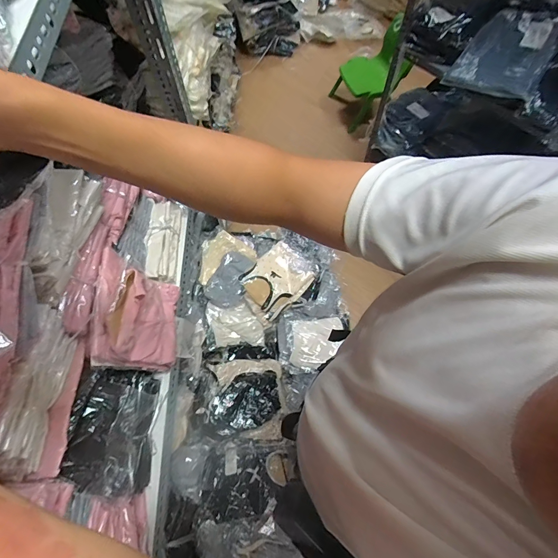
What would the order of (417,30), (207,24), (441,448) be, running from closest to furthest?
1. (441,448)
2. (417,30)
3. (207,24)

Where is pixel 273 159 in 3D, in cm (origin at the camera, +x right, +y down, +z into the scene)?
(-0.5, -11.8, 33.1)

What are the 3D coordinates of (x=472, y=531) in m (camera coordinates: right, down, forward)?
(0.110, 0.144, 0.192)

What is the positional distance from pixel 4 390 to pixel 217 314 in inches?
34.85

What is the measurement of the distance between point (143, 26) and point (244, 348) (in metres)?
1.045

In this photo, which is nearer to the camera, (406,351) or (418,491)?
(418,491)

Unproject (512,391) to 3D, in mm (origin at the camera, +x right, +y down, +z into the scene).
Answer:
(141, 68, 204)

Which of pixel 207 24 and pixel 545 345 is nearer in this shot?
pixel 545 345

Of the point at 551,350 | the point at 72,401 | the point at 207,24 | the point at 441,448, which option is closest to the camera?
the point at 551,350

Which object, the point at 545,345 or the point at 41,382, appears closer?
the point at 545,345

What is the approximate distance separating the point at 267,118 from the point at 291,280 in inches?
44.13

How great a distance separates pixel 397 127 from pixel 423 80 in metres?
0.391

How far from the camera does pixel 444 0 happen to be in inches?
37.13

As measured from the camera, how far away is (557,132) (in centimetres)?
86.8

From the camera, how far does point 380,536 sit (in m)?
0.238

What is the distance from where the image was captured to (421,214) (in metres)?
0.274

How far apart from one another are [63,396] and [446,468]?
1.956ft

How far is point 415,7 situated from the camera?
99.3 centimetres

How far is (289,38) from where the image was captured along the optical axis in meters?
2.156

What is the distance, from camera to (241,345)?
134.6cm

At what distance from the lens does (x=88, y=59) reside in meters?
0.608

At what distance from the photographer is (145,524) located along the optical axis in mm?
698

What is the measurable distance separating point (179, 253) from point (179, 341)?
0.239m
